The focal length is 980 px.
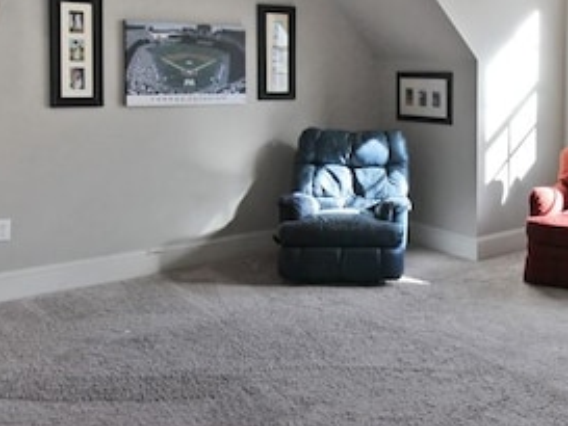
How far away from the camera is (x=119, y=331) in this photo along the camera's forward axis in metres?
4.98

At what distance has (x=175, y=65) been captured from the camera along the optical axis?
6.16 m

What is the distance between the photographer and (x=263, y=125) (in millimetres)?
6626

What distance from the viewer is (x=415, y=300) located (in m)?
5.45

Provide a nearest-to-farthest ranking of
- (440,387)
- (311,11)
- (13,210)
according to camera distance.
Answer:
(440,387) < (13,210) < (311,11)

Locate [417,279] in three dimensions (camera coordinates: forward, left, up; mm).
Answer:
(5973, -821, -410)

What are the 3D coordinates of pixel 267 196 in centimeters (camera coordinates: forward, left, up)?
(675, 11, 11)

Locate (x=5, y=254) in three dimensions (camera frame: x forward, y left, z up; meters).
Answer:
(5.66, 1.54, -0.24)

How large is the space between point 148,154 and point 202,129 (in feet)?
1.35

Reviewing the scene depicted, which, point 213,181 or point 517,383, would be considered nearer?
point 517,383

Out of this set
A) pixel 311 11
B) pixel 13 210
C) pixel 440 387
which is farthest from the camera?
pixel 311 11

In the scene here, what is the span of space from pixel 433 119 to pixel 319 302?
74.5 inches

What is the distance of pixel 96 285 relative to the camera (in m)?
5.97

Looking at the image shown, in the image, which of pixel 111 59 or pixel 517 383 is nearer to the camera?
pixel 517 383

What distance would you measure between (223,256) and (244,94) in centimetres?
108

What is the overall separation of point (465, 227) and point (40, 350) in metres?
3.08

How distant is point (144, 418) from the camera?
3.78 m

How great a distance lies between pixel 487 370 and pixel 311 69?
10.4 ft

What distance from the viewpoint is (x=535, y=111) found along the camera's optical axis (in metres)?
6.77

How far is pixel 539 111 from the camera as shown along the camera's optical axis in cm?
680

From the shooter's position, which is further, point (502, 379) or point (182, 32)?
point (182, 32)

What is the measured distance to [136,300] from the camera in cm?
560

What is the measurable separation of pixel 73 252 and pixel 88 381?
180cm
